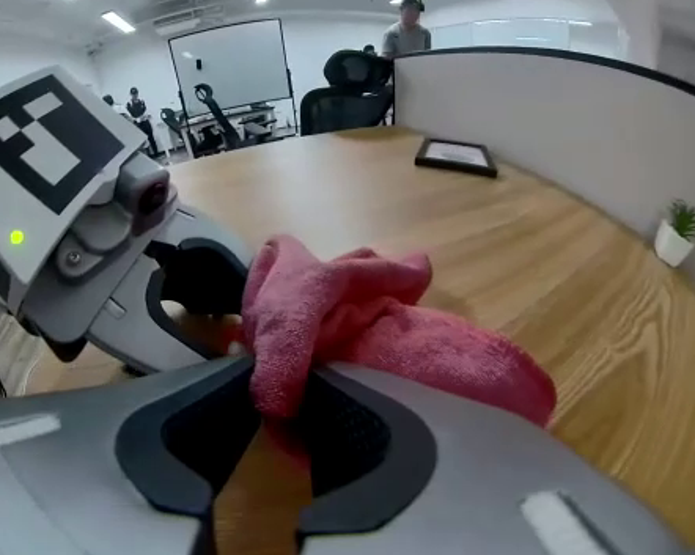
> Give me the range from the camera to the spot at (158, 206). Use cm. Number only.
9
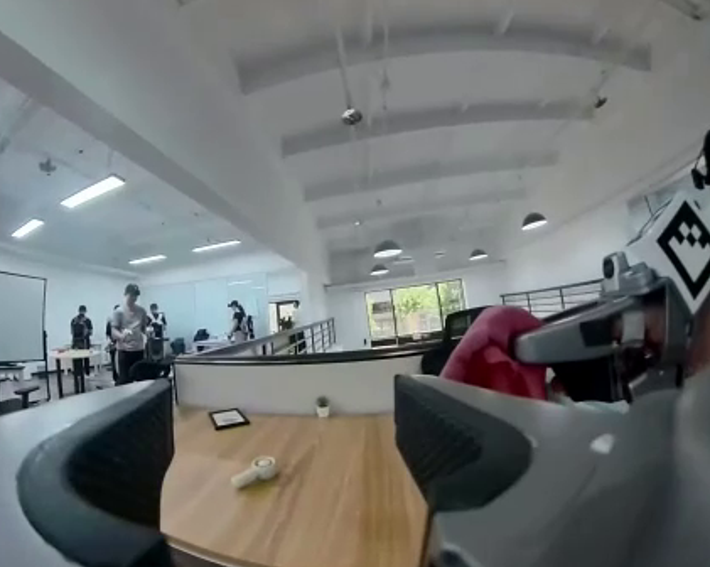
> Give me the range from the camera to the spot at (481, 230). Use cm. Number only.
667
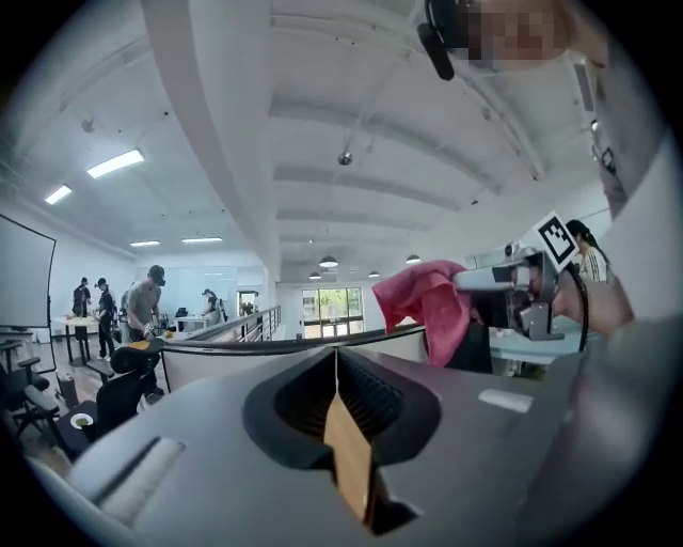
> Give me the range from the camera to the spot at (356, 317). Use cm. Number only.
626
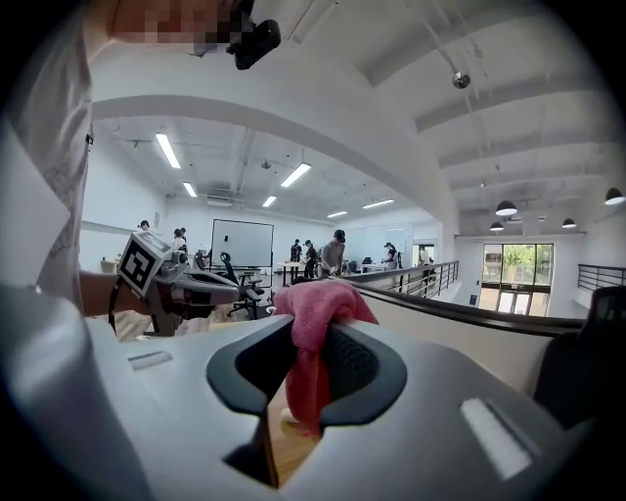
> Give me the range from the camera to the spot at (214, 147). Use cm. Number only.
258
